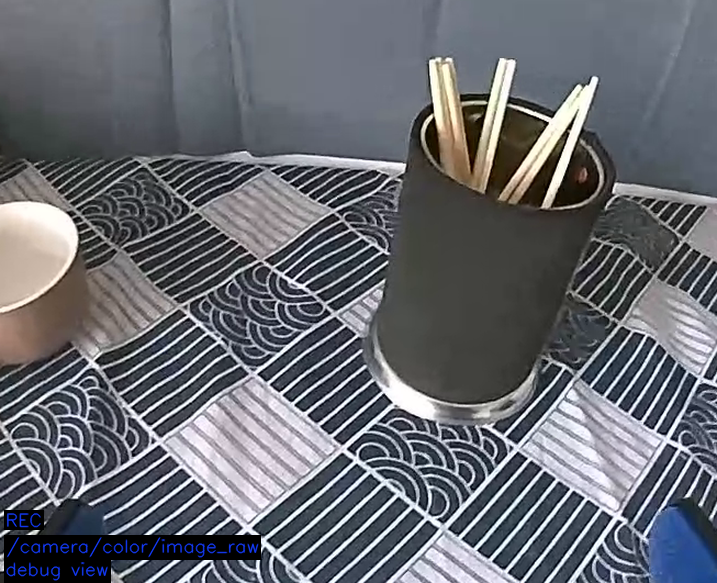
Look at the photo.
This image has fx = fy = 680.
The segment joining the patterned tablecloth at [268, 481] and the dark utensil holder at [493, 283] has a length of 16.6 cm.
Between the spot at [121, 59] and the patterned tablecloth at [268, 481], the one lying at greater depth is the spot at [121, 59].
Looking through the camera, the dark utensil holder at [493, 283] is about 33.3 cm away.
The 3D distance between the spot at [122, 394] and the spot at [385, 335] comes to 16.7 cm.
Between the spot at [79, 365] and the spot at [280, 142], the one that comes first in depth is the spot at [79, 365].
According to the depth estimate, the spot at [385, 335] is 41.1 cm from the camera.
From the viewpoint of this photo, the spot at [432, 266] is 34.4 cm away.
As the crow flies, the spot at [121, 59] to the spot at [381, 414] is 34.3 cm.
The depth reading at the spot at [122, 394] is 39.7 cm.
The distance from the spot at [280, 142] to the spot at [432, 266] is 26.6 cm.
